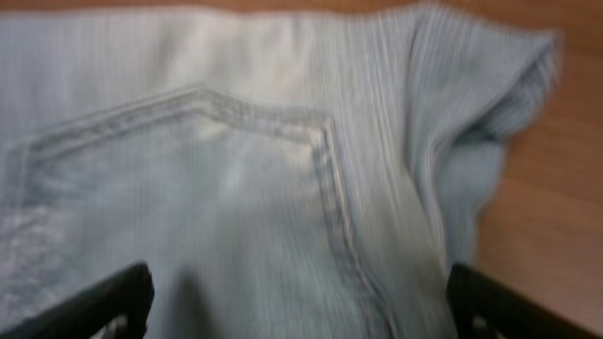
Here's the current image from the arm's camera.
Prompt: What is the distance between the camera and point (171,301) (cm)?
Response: 13.2 centimetres

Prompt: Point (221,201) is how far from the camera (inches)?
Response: 5.5 inches

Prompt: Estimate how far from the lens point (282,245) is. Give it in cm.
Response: 13.6 centimetres

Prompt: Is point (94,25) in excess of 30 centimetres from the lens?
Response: no

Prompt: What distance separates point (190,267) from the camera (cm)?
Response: 13.4 centimetres

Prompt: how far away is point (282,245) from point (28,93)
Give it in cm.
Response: 15.0 centimetres

